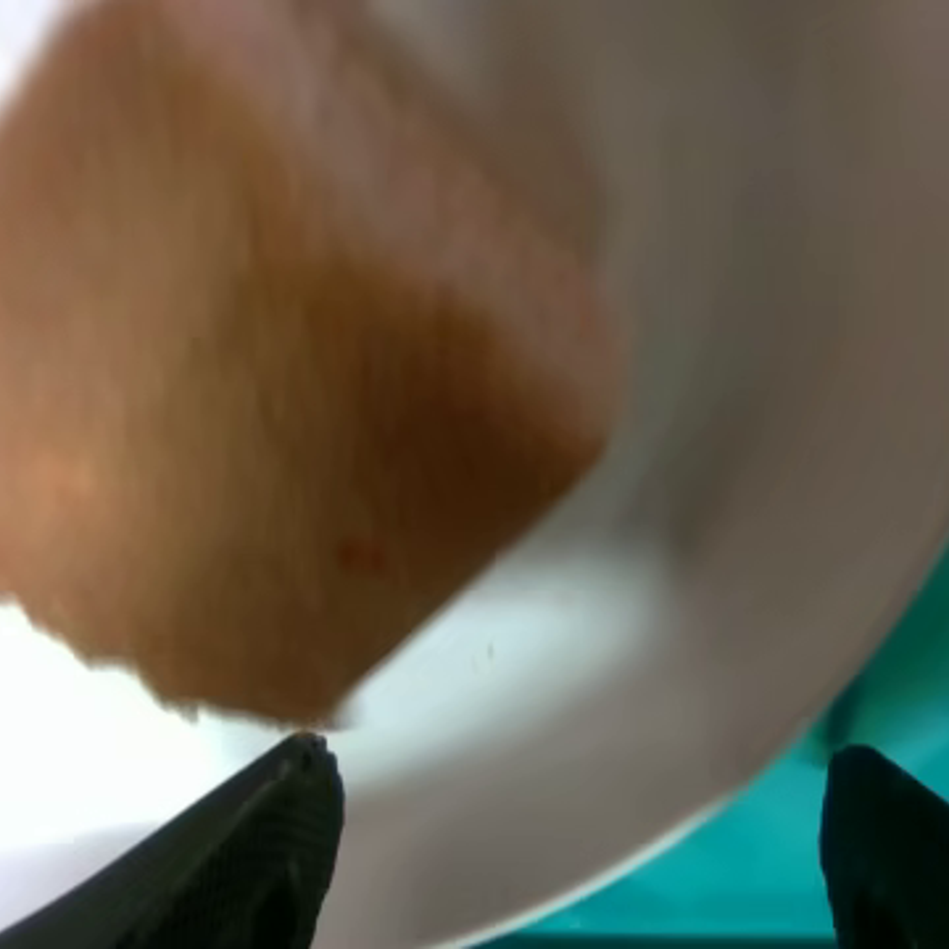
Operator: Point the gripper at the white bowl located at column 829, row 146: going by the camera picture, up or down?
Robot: Up.
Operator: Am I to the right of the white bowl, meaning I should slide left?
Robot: No.
